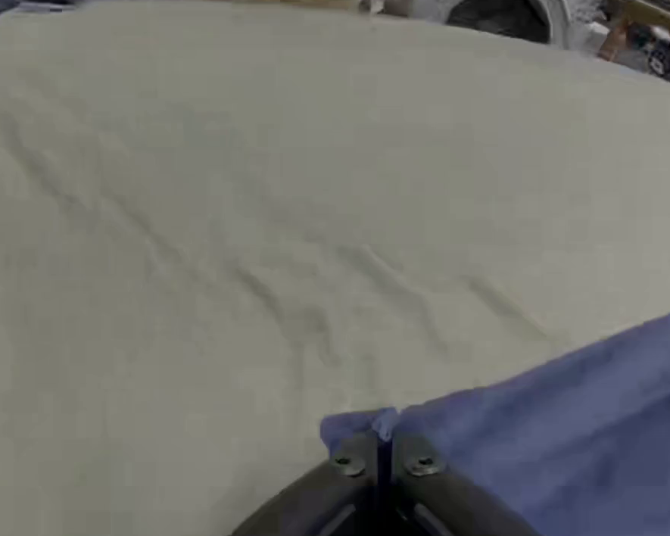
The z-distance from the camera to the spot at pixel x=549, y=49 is 86.2 centimeters.
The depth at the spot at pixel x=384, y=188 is 36.5 centimeters.
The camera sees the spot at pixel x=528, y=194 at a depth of 38.7 centimeters.
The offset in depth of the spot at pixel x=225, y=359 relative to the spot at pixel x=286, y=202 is -9.8 centimeters.
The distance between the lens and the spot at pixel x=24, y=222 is 28.8 centimeters.
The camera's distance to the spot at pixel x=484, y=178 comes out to 39.7 centimeters.
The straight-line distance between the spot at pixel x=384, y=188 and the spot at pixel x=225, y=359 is 20.4 centimeters.
